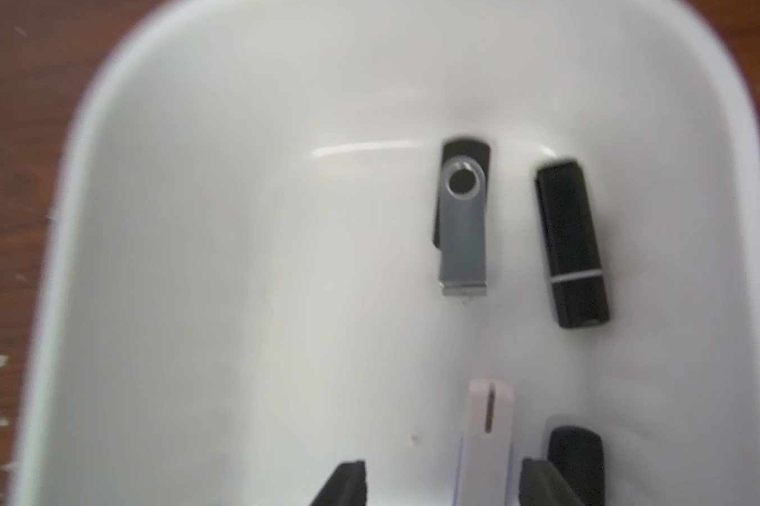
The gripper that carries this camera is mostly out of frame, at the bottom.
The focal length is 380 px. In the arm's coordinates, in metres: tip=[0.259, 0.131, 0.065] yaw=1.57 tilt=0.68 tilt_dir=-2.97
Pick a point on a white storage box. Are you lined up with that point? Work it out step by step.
White storage box: pixel (253, 346)
Spot straight below the gripper: (446, 444)
Gap right in the image: about -0.077 m
Gap up in the image: about 0.033 m
Image right, in the arm's axes = (cos(yaw), sin(yaw)) = (cos(1.57), sin(1.57)) = (0.001, 1.000)
Image up, in the arm's axes = (-sin(yaw), cos(yaw)) = (-1.000, 0.001)
Move = gap right * image right + gap up * image up = -0.077 * (0.001, 1.000) + 0.033 * (-1.000, 0.001) = (-0.033, -0.077) m
New position = tip + move = (0.259, 0.131) + (-0.033, -0.077) = (0.226, 0.054) m
Distance to move = sqrt((-0.033)^2 + (-0.077)^2) = 0.084 m
Lined up (within 0.02 m)? 0.084 >= 0.02, so no
